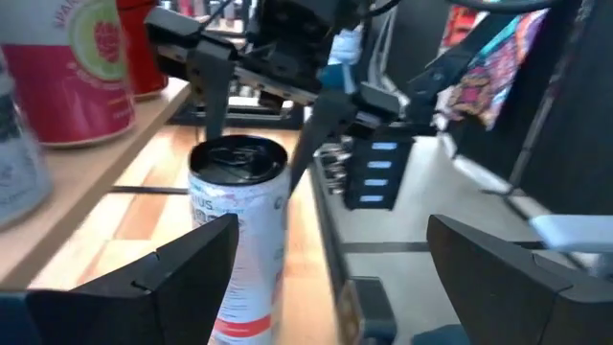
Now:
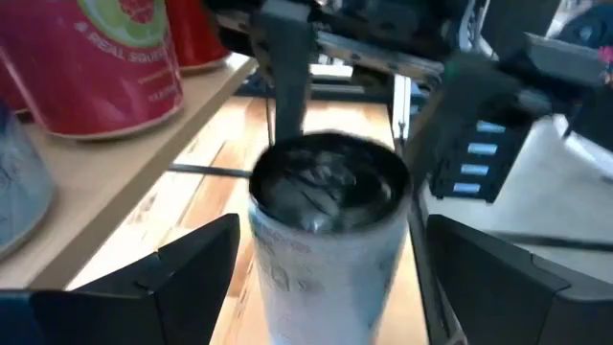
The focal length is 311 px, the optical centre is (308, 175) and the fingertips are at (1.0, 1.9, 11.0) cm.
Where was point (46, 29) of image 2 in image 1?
[45, 65]
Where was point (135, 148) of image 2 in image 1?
[101, 153]
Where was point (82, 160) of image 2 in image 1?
[63, 160]
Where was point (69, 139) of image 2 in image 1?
[49, 146]
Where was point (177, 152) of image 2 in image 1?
[130, 162]
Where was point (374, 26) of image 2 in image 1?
[273, 67]
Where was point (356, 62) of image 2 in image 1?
[262, 90]
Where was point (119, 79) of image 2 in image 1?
[89, 101]
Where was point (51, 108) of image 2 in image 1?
[38, 120]
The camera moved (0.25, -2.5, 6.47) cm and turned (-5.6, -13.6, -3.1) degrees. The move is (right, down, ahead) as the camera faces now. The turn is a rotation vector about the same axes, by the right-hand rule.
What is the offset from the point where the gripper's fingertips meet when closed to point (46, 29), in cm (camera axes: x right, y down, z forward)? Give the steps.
Same point in image 1: (45, 65)
Lens distortion: small
Corrected for the turn = (45, 65) rotated by (5.6, 13.6, 3.1) degrees = (151, 38)
Disparity in x = 151 - 46 = 105 px
Pixels from centre = 151 - 308 = -157 px
Depth = (focal length * move right - pixels from centre * move ahead) / disparity = (311 * 0.25 - (-157) * 6.47) / 105 = (77.75 - (-1015.79)) / 105 = 1093.54 / 105 = 10.4 cm
Right of the camera: about -8.9 cm
Down from the camera: about -5.0 cm
From the fingertips = (right, down, depth) - fingertips = (-8.9, -5.0, 10.4) - (1.0, 1.9, 11.0) = (-9.9, -6.9, -0.6) cm
Between the fingers? no
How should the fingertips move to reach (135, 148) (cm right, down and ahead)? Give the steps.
Same point in image 1: (101, 153)
Lens distortion: small
Corrected for the turn = (101, 153) rotated by (5.6, 13.6, 3.1) degrees = (195, 118)
Disparity in x = 195 - 135 = 60 px
Pixels from centre = 195 - 308 = -113 px
Depth = (focal length * move right - pixels from centre * move ahead) / disparity = (311 * 0.25 - (-113) * 6.47) / 60 = (77.75 - (-731.11)) / 60 = 808.86 / 60 = 13.5 cm
Right of the camera = (x - centre x) * depth / focal length = (135 - 308) * 13.5 / 311 = -7.5 cm
Down from the camera = (y - centre y) * depth / focal length = (148 - 175) * 13.5 / 311 = -1.2 cm
From the fingertips = (right, down, depth) - fingertips = (-7.5, -1.2, 13.5) - (1.0, 1.9, 11.0) = (-8.5, -3.1, 2.5) cm
Between the fingers? no
